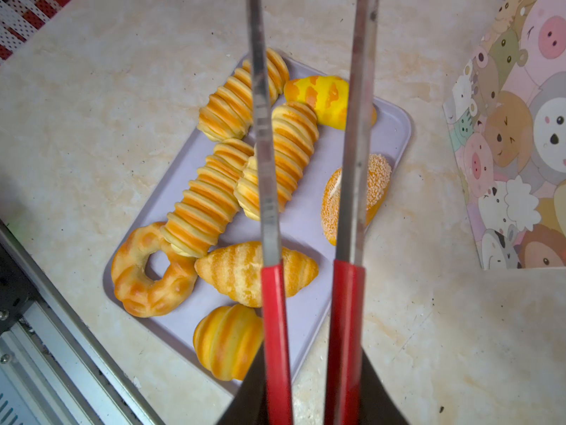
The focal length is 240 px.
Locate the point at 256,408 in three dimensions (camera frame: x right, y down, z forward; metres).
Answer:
(-0.006, 0.046, 0.062)

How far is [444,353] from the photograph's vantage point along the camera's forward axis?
0.809 ft

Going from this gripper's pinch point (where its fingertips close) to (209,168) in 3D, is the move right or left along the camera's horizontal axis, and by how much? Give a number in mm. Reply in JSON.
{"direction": "left", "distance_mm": 95}

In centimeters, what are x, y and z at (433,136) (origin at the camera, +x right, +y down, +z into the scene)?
(20.1, -9.5, 29.6)

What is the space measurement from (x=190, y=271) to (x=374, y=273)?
21.8 cm

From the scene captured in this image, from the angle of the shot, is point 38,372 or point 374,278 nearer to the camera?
point 374,278

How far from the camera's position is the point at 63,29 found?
45.5 centimetres

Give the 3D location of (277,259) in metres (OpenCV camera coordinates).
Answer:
(-0.001, 0.010, 0.057)

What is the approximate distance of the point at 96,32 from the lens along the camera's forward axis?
44.0cm

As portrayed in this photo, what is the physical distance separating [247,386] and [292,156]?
0.239 metres

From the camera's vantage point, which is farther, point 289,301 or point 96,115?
point 96,115

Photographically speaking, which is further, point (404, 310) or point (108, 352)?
point (108, 352)

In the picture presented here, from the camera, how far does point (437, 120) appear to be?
0.299 metres

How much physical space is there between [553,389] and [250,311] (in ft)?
1.077

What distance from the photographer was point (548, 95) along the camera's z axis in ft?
0.478

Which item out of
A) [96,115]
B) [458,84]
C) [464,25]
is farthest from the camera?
[96,115]

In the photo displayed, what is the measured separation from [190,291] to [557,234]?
354mm

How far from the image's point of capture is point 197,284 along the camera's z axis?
31.3 centimetres

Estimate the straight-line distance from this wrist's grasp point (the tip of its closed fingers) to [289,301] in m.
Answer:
0.199

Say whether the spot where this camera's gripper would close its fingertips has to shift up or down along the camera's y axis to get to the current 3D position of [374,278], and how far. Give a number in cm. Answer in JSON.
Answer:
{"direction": "down", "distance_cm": 2.6}

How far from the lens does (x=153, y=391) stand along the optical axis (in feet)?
0.983

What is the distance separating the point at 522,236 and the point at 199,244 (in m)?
0.316

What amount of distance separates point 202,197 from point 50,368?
0.911 feet

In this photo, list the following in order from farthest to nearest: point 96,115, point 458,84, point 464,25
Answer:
point 96,115 → point 464,25 → point 458,84

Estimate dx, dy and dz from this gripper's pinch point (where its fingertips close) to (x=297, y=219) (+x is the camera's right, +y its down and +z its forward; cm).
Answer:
(1.1, -4.1, 21.1)

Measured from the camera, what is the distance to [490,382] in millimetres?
233

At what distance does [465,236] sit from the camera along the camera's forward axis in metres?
0.264
